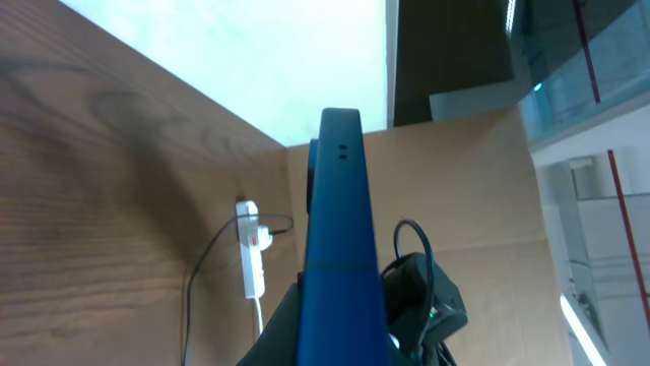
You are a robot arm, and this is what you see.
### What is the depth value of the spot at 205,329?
Around 53.5 cm.

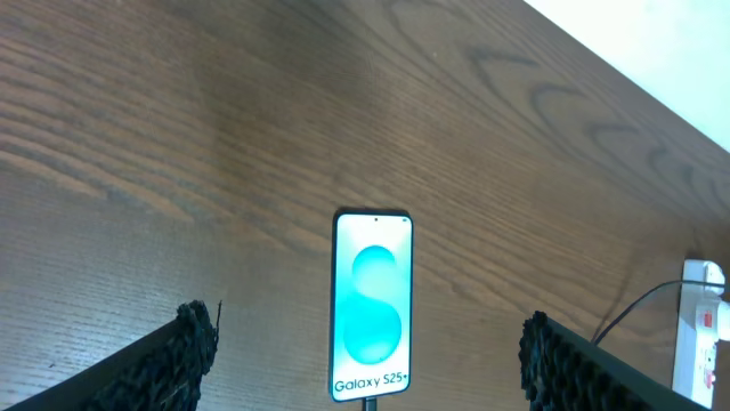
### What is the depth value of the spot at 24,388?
Around 22.7 cm.

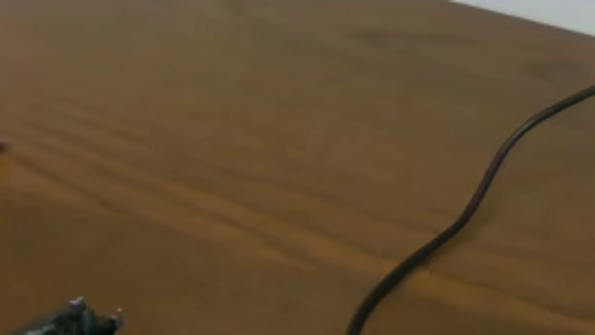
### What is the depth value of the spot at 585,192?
Around 38.0 cm.

